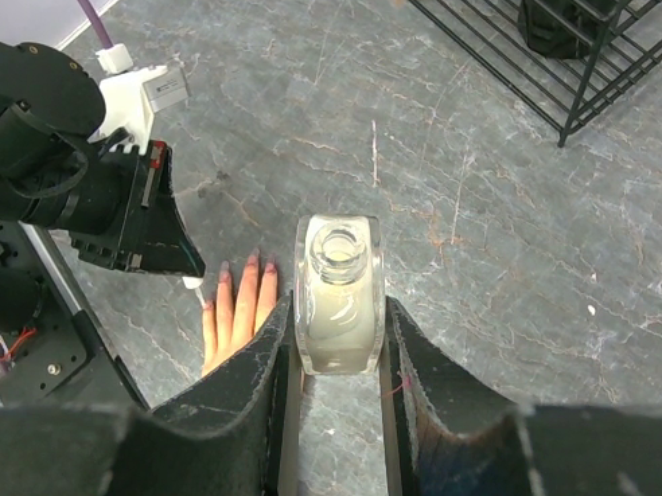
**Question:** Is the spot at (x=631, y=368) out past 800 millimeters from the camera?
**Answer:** No.

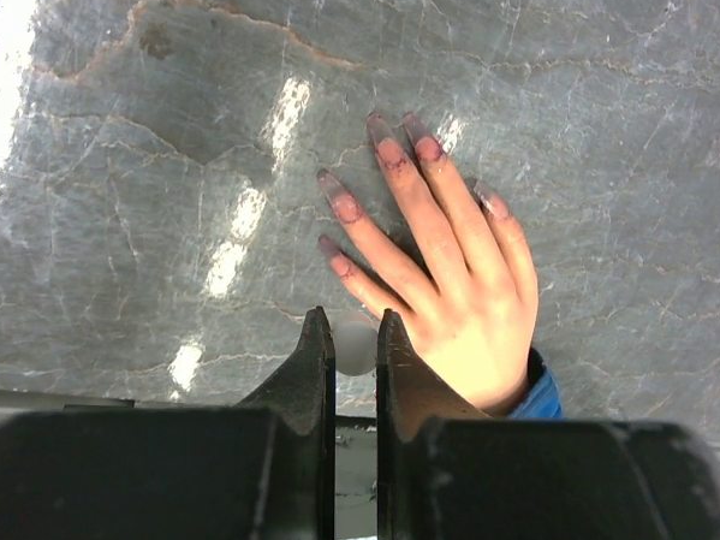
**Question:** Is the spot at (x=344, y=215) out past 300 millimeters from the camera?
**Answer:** No.

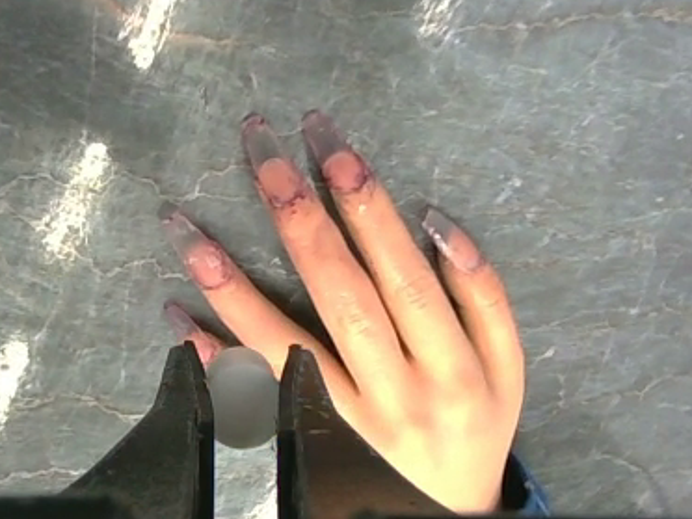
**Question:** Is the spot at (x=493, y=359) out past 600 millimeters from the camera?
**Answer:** No.

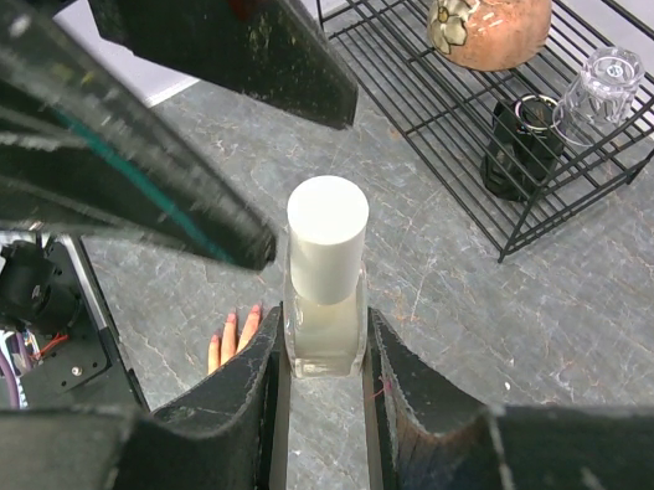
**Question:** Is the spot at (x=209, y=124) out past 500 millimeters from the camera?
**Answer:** Yes.

